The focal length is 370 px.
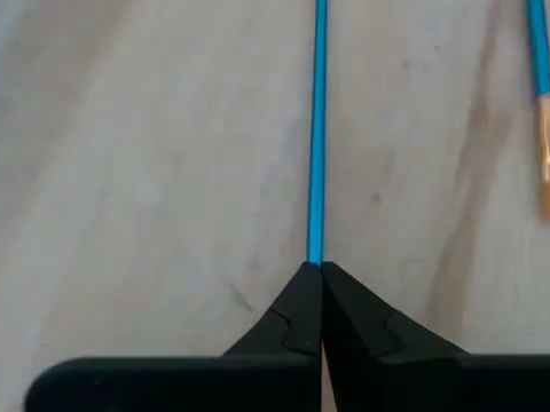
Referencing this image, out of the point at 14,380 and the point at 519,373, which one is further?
the point at 14,380

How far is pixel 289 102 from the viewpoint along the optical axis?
13.8 centimetres

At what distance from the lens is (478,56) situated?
0.137 m

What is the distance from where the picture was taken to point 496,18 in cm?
14.1

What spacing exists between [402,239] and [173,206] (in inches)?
3.06

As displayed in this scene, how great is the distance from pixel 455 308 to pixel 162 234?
0.317 ft

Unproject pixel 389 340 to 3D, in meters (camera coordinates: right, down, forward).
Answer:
(0.019, 0.023, 0.062)

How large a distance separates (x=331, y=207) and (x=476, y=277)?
0.050 m

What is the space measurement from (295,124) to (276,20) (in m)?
0.049

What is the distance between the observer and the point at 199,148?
13.5 cm

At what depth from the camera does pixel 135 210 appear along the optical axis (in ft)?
0.427

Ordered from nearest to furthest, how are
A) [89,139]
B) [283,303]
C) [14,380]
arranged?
[283,303], [14,380], [89,139]

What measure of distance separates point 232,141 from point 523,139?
3.98 inches

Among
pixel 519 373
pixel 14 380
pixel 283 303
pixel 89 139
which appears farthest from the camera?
pixel 89 139

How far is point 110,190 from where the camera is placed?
0.133 m

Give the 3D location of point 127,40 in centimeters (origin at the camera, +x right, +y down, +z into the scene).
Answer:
(-6.1, -6.8, 15.4)

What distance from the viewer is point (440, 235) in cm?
11.8

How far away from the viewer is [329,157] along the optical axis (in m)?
0.130

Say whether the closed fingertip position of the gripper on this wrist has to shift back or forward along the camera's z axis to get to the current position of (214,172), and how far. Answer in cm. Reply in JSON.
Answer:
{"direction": "forward", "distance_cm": 2.3}

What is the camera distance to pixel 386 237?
0.119 metres

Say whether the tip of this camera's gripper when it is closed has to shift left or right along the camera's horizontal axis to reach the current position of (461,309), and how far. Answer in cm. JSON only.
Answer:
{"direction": "right", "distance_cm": 4.4}

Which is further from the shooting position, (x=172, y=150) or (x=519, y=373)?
(x=172, y=150)

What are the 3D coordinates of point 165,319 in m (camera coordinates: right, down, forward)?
(-0.035, 0.036, 0.118)

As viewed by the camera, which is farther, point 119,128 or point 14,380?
point 119,128

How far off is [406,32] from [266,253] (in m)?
0.101

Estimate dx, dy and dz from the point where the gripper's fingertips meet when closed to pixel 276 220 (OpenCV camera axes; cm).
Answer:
(-1.1, -1.5, 1.5)

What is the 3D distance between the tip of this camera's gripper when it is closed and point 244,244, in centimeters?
2.7
